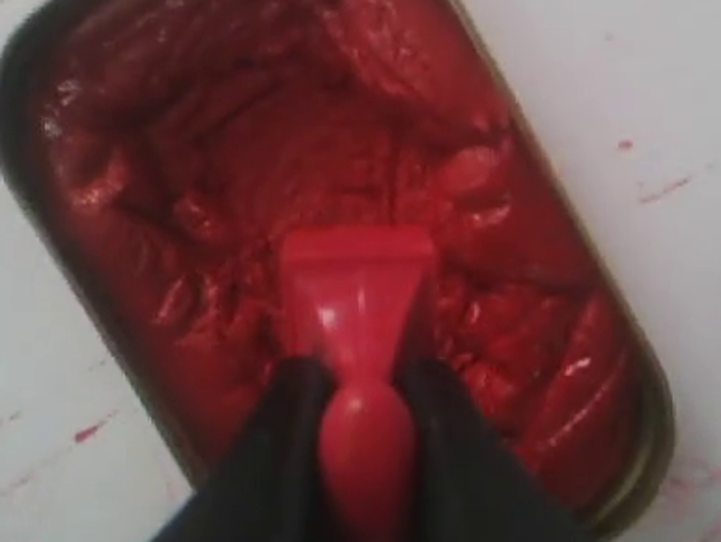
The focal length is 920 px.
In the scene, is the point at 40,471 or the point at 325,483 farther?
the point at 40,471

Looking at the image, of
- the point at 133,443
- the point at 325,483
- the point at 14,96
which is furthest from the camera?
the point at 133,443

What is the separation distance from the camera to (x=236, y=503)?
0.086 meters

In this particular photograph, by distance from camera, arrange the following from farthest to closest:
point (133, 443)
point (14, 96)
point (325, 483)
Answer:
point (133, 443) > point (14, 96) > point (325, 483)

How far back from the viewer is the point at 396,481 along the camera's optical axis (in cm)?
10.1

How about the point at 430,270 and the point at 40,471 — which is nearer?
the point at 430,270

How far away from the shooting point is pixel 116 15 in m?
0.158

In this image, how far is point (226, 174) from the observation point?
0.563 feet

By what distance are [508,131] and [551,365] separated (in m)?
0.043

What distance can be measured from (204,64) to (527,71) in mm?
62

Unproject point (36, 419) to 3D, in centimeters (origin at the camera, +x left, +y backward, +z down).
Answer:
(6.4, -18.4, 2.9)

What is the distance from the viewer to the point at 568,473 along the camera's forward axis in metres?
0.170

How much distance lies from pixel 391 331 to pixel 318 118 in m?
0.071

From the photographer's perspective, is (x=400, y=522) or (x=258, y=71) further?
(x=258, y=71)

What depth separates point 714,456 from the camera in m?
0.187

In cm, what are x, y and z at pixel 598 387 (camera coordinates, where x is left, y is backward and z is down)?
(-4.3, -16.7, 2.1)

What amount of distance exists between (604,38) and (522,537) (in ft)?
0.404

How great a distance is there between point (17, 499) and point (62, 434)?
0.016 m

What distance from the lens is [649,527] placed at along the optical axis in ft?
0.618

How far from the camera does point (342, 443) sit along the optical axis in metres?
0.099

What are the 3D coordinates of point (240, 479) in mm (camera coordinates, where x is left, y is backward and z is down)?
(12, -91, 20)

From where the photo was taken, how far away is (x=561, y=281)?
0.165 m

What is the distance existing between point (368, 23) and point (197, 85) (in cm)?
3.3
